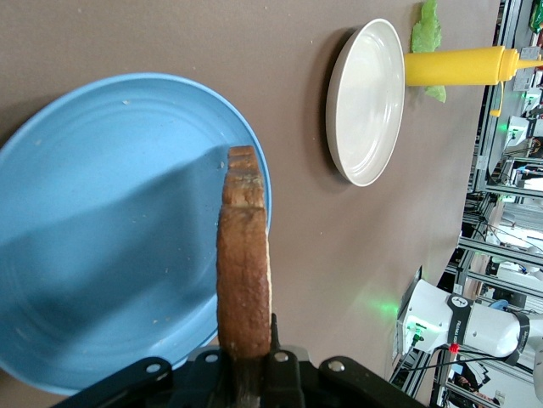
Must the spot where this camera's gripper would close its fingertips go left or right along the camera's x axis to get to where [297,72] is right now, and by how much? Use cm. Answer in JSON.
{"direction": "right", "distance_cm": 3.3}

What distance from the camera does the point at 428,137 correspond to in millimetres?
727

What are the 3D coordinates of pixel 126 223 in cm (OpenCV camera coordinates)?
(-9.2, 1.0, 20.4)

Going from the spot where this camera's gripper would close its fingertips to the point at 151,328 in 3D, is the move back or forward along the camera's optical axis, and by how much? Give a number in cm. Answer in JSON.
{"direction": "forward", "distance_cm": 6.8}

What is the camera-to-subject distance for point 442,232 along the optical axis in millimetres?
1104

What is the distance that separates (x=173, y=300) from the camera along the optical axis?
244 mm

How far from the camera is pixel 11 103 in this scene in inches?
6.17

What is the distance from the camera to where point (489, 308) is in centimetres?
81.4

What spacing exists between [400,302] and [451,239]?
61.8 centimetres

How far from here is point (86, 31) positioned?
0.175 meters

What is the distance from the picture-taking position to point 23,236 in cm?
16.0

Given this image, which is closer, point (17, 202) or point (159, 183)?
point (17, 202)

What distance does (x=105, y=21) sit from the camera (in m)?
0.181

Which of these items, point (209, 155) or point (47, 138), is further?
point (209, 155)

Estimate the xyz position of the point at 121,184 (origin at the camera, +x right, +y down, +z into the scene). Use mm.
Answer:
(-92, -14, 198)

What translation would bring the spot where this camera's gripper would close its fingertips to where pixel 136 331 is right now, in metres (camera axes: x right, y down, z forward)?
(-0.084, 0.022, 0.058)

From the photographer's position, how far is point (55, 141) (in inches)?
6.49

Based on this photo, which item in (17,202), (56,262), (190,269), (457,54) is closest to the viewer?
(17,202)

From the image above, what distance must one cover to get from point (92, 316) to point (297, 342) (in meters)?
0.299

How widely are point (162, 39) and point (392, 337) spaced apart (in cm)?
86.6

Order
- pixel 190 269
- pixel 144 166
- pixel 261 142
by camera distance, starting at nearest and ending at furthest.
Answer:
pixel 144 166 < pixel 190 269 < pixel 261 142

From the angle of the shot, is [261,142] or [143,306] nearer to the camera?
[143,306]

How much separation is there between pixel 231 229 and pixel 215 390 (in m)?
0.050

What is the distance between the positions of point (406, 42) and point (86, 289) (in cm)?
55.5

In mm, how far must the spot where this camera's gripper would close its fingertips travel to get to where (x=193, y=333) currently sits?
112

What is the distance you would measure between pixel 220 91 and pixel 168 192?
8.8 cm

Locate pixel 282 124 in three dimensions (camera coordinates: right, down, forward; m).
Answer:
(0.007, -0.080, 0.318)
